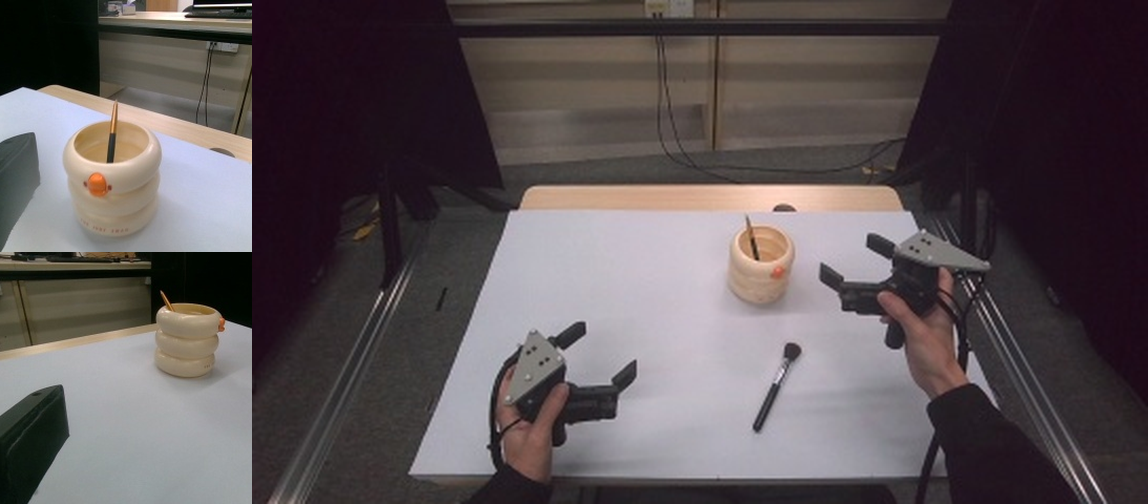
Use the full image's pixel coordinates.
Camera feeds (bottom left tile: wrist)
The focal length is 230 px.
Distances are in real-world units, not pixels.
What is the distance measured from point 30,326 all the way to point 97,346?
3.969ft

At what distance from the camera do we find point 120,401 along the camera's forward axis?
30.4 centimetres

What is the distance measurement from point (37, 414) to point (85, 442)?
0.566 ft

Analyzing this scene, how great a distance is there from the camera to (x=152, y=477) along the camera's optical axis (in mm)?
202

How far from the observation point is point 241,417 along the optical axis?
0.270 metres

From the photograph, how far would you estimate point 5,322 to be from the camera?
1.413m

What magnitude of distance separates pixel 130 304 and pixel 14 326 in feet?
2.855

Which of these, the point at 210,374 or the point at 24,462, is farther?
the point at 210,374

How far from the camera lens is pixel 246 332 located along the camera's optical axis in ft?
1.824

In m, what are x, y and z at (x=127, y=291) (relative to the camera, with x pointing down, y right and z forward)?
(-0.680, 0.017, 1.797)

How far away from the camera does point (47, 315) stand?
1.544m

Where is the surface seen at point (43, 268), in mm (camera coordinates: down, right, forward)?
(-506, -375, 1093)

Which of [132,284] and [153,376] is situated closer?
[153,376]

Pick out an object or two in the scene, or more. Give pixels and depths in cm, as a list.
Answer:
- holder (187, 339): 32.4 cm

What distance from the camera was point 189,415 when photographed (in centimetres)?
27.5

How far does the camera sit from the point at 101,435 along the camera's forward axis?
249mm

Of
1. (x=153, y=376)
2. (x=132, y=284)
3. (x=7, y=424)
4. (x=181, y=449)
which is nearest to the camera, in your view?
(x=7, y=424)

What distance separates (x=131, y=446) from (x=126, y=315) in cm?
174.3
